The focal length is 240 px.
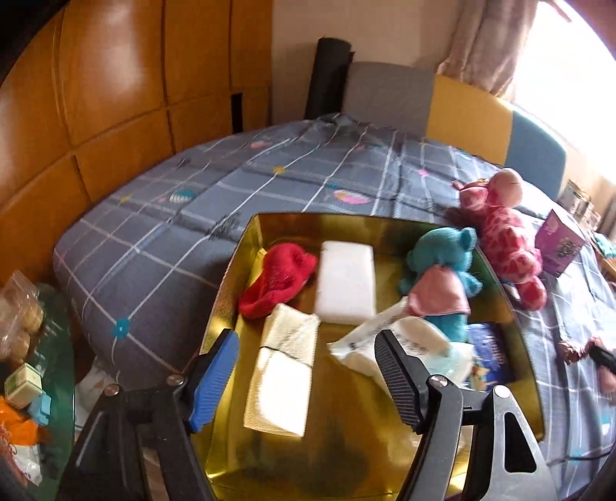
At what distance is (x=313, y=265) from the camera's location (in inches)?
9.39

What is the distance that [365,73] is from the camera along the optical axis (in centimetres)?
72.5

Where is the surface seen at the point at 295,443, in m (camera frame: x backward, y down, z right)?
(-0.141, 0.131, -0.007)

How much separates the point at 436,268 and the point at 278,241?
0.18m

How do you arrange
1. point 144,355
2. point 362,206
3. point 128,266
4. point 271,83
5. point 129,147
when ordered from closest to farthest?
point 144,355 → point 128,266 → point 362,206 → point 129,147 → point 271,83

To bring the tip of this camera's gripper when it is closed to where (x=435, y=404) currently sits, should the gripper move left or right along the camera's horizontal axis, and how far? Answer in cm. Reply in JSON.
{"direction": "right", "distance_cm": 4.4}

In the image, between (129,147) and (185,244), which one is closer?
(185,244)

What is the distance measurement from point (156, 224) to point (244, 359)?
285mm

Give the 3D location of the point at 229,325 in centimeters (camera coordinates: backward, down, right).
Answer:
(-19.6, 5.0, -6.7)

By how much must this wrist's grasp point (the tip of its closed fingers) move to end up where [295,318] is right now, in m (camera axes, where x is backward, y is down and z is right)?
(-0.058, 0.005, -0.008)

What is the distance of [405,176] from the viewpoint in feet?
1.56

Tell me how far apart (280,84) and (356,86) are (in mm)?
541

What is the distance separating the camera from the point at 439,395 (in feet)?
0.20

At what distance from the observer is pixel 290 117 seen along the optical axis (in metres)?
1.18

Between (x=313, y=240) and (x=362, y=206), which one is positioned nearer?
(x=313, y=240)

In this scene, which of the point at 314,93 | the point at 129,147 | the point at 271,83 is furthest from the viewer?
the point at 271,83

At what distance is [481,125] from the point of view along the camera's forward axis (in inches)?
24.45

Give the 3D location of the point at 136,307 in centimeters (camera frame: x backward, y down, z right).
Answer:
(-21.9, 4.5, -19.5)

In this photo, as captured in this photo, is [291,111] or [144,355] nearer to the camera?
[144,355]

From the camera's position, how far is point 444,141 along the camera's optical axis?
0.73 metres

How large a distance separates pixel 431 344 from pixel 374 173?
0.40 m

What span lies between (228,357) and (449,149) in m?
0.85

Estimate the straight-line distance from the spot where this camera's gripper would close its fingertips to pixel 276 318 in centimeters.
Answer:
5.7

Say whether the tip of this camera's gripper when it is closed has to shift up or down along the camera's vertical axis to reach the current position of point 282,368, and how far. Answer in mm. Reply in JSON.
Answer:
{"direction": "down", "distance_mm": 36}

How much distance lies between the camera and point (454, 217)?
368 mm

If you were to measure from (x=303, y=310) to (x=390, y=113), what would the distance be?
936mm

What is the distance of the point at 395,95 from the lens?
2.376 ft
